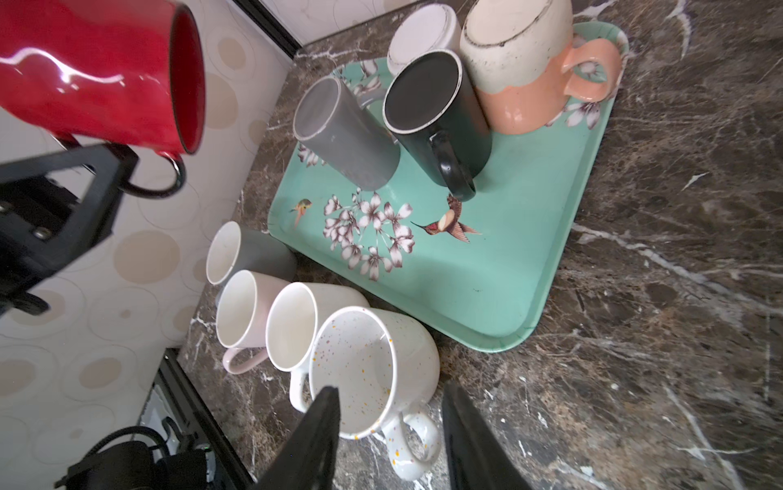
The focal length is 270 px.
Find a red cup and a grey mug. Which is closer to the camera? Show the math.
Red cup: pixel (102, 63), depth ≈ 14.5 cm
Grey mug: pixel (335, 128), depth ≈ 28.5 cm
Comparison: 14.5 < 28.5
Closer to the camera: red cup
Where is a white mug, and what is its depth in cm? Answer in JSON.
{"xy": [373, 358], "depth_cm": 29.9}
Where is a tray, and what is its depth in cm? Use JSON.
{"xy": [471, 283], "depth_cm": 27.0}
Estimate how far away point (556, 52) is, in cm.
21.3
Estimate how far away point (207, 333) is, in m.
0.533
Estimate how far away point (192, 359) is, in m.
0.539
